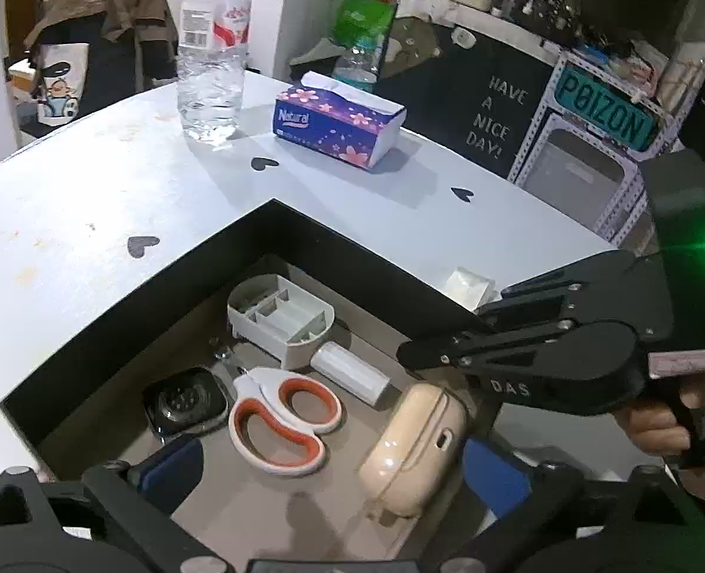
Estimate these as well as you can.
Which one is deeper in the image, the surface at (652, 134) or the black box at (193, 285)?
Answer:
the surface at (652, 134)
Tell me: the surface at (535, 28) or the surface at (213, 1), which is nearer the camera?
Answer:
the surface at (213, 1)
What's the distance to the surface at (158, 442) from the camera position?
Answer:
0.208 metres
